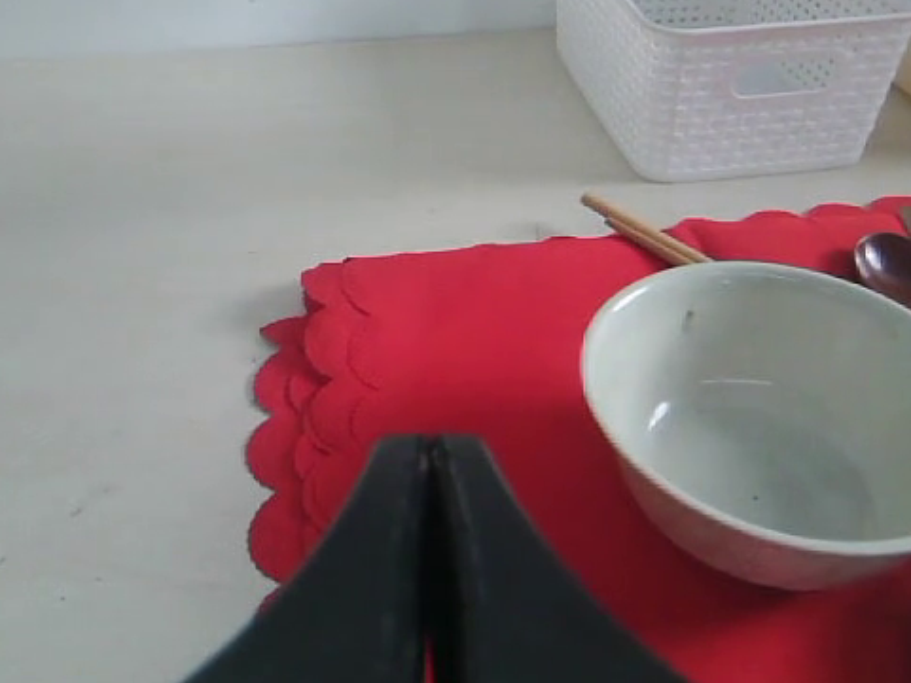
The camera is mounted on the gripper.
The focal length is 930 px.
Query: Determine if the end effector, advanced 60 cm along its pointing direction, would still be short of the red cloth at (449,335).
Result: No.
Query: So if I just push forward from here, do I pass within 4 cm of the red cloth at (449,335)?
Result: No.
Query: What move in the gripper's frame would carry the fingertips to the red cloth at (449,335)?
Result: 0.8 cm to the right, 9.8 cm down, 25.4 cm forward.
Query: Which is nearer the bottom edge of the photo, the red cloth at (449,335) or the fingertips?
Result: The fingertips.
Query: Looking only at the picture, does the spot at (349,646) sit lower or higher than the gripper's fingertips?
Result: Lower.
